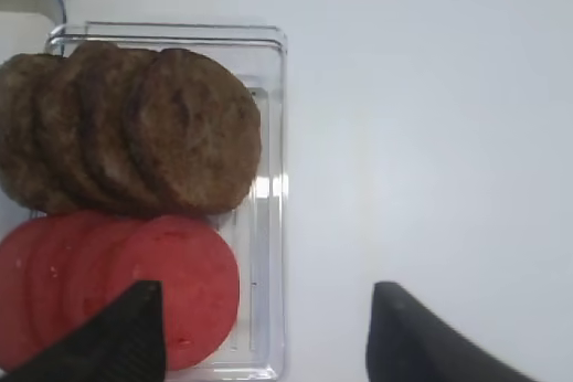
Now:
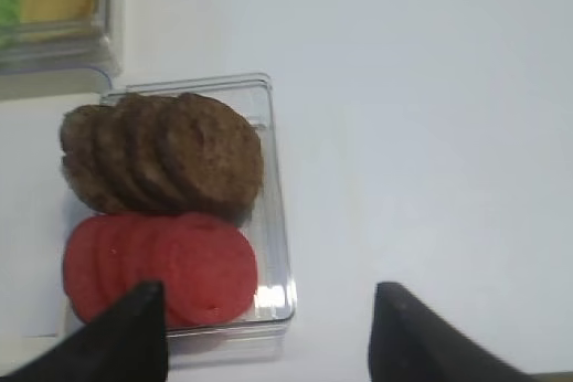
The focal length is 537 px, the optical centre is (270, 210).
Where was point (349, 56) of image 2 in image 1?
[385, 8]
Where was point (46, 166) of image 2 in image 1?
out of view
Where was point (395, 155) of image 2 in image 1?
[427, 154]
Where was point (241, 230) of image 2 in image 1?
[224, 232]
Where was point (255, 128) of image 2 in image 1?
[253, 95]
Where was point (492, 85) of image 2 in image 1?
[558, 74]
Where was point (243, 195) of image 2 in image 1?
[231, 194]
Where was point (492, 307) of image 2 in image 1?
[515, 363]
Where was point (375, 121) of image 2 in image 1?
[408, 105]
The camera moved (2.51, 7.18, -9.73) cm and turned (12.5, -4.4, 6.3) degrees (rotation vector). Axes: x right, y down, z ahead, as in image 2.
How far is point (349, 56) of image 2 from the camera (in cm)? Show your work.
Match in image 1: (385, 8)
Lens distortion: small
Corrected for the turn = (385, 8) rotated by (-12.5, 4.4, -6.3) degrees = (405, 118)
Parallax in y = 118 - 56 = 62 px
Pixels from centre = 118 - 210 = -92 px
Depth = (focal length * move down - pixels from centre * move ahead) / parallax = (537 * 7.18 - (-92) * (-9.73)) / 62 = (3855.66 - 895.16) / 62 = 2960.5 / 62 = 47.8 cm
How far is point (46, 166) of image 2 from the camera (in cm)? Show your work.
Match in image 1: out of view, so can't triangulate
Depth ≈ 45.2 cm
